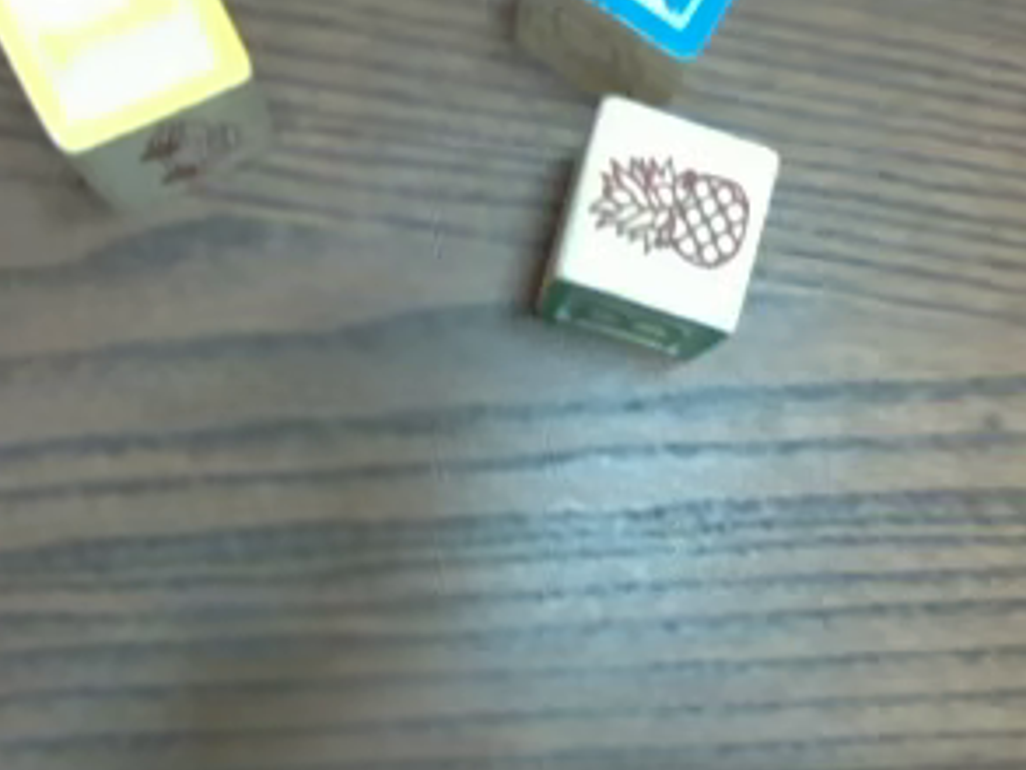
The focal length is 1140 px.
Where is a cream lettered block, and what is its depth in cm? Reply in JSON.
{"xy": [649, 271], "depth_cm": 17.8}
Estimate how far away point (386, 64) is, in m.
0.200
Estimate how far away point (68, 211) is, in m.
0.189
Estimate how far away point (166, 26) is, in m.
0.163
